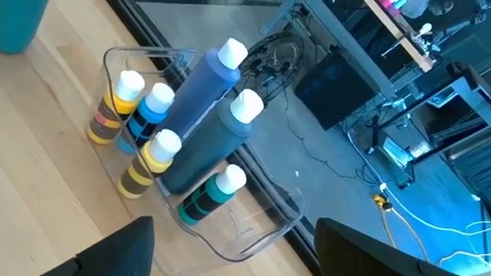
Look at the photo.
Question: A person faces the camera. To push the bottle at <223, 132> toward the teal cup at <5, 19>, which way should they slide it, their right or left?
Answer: Right.

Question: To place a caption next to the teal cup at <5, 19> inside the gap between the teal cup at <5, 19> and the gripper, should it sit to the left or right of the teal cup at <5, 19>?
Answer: Right.

